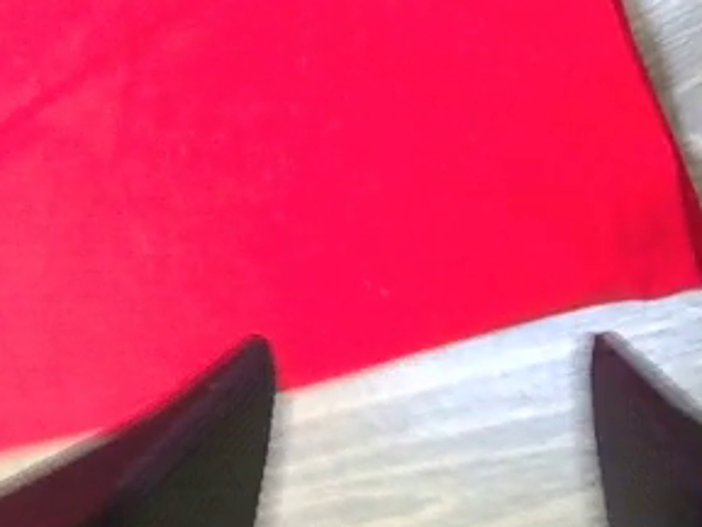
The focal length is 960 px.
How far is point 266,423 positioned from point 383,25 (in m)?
0.115

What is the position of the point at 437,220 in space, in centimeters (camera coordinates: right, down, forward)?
(2.2, -1.1, 23.9)

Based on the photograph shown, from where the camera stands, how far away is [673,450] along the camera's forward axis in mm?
95

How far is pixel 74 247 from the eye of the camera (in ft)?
0.999

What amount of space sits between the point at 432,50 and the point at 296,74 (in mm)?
39

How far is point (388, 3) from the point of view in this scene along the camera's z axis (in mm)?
227

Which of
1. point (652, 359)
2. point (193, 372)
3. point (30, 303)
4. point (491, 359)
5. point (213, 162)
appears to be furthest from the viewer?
point (30, 303)

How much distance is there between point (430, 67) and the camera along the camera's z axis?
0.227 metres

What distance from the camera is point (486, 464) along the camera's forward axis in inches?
10.15

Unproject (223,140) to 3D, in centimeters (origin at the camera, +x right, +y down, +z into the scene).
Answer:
(-3.4, -3.4, 26.4)

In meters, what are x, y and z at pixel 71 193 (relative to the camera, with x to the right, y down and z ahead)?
(-0.083, -0.021, 0.298)

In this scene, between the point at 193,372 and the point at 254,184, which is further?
the point at 193,372

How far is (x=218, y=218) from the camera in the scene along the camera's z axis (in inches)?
10.75

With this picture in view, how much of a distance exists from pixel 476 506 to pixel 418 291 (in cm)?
6.4

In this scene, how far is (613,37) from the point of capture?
203mm

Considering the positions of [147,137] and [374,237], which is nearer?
[374,237]

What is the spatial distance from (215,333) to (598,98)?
13.5 centimetres

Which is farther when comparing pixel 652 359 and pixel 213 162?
pixel 213 162

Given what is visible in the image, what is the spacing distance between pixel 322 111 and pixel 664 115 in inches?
3.41

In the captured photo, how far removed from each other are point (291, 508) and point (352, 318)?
0.072 metres

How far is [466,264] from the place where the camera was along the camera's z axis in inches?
9.44

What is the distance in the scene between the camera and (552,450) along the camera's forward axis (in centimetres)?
24.6

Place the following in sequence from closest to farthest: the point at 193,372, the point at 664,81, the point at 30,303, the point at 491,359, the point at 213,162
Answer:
the point at 664,81 → the point at 491,359 → the point at 213,162 → the point at 193,372 → the point at 30,303
